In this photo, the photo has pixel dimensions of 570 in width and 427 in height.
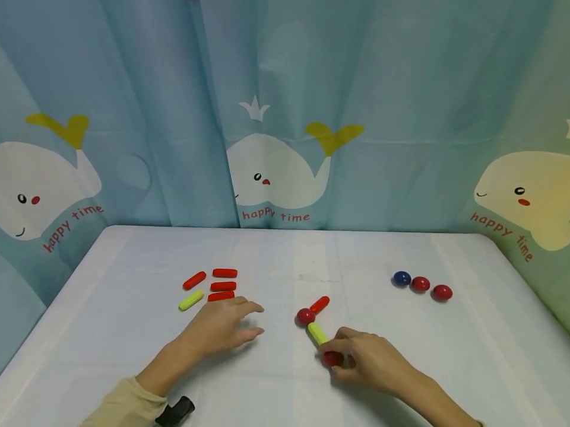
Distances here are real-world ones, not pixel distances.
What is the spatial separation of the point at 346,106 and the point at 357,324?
1.465ft

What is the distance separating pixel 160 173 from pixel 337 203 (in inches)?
16.60

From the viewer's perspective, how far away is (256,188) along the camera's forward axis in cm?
64.6

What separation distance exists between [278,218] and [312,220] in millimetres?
90

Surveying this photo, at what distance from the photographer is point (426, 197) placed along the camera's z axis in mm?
685

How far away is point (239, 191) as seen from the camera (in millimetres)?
640

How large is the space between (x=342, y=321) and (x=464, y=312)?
0.250m

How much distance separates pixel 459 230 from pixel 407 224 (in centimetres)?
15.4

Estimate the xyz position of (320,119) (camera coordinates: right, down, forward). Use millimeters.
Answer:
(65, -192, 519)

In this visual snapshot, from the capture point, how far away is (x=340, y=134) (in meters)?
0.546

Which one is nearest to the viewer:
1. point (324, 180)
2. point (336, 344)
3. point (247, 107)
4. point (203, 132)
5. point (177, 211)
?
point (336, 344)

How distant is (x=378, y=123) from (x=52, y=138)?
642 mm

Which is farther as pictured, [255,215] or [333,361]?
[255,215]

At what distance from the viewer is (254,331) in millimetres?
457

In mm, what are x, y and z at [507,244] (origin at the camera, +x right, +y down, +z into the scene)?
(556, 87, 730)

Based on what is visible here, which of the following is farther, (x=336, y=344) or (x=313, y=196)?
(x=313, y=196)

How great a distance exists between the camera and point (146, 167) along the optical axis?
612mm

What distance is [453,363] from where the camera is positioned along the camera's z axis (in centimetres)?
49.5

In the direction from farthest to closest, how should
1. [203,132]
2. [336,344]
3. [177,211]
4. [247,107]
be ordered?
1. [177,211]
2. [203,132]
3. [247,107]
4. [336,344]

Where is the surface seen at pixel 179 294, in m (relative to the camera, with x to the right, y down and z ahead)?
(-0.217, 0.185, 0.570)

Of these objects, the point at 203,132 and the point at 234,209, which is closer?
the point at 203,132

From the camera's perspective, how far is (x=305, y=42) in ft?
1.365

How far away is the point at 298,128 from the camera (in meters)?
0.521
